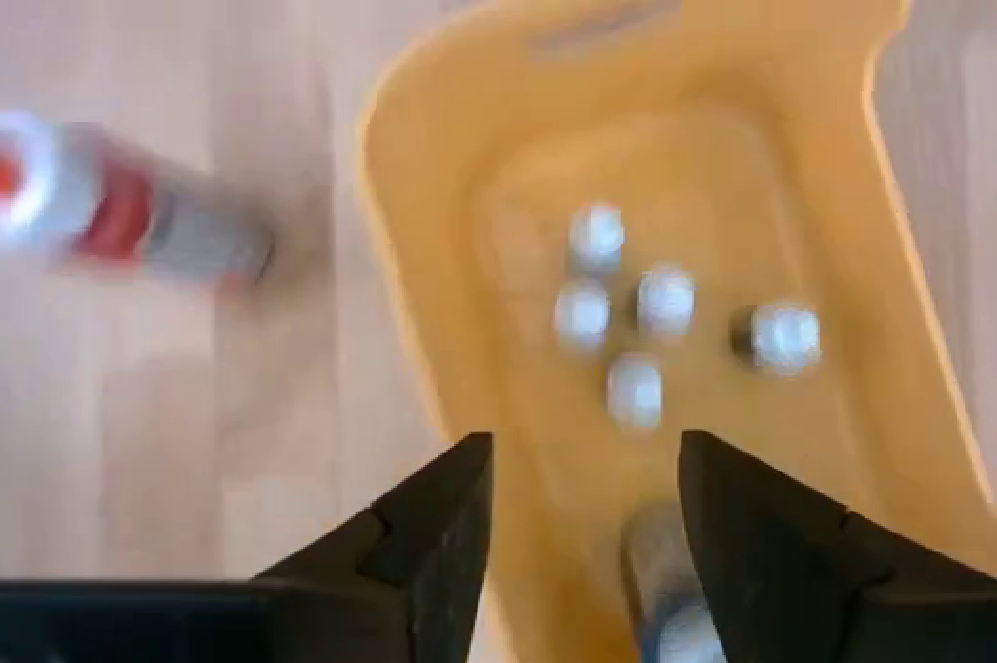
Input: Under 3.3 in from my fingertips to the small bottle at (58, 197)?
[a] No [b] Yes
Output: [a] No
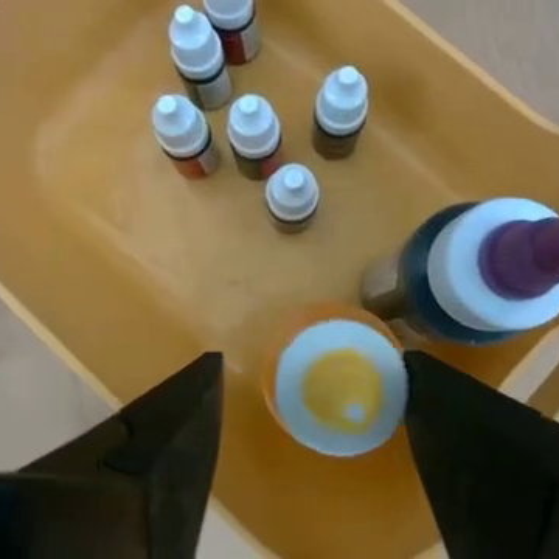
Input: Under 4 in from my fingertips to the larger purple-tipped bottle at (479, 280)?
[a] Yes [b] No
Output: [a] Yes
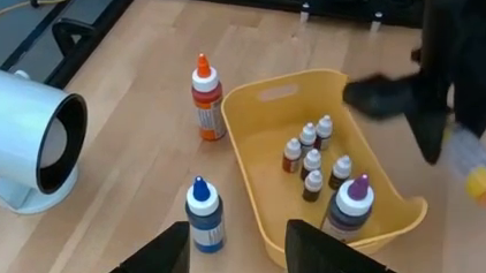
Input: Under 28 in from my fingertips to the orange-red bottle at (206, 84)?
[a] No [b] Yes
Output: [b] Yes
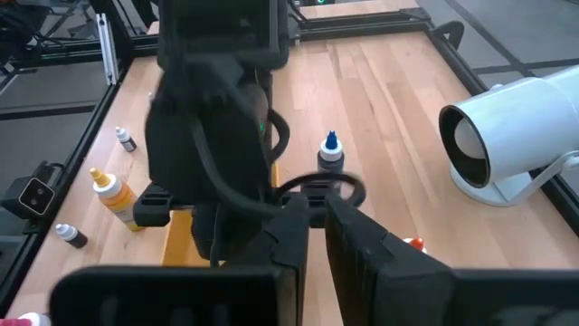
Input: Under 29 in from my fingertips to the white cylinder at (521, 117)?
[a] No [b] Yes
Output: [b] Yes
